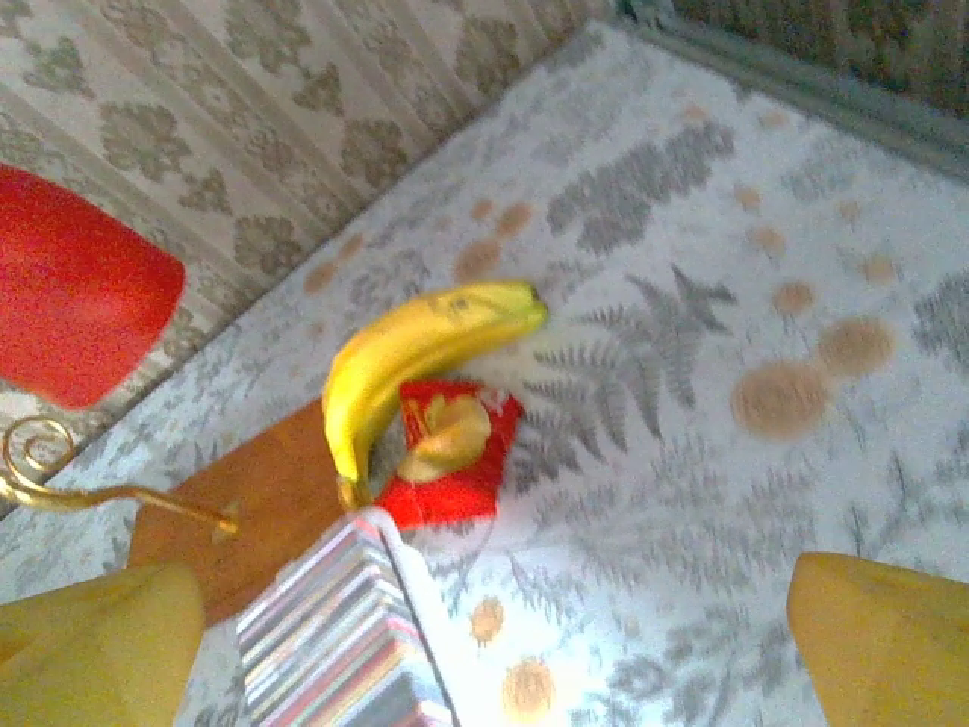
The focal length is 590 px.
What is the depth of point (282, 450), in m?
0.414
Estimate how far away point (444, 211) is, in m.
0.494
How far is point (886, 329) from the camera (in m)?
0.264
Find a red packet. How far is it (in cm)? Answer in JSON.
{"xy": [456, 456], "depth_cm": 31.4}
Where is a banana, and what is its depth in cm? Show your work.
Pixel: (411, 356)
Edges: (330, 449), (495, 282)
Size in the image = √((495 − 330)² + (449 − 282)²) = 235 px
Real size ≈ 13.9 cm
Distance from the camera = focal length × real size ÷ size in the image = 590 × 13.9 ÷ 235 = 34.9 cm
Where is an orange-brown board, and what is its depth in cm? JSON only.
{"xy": [259, 502], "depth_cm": 39.9}
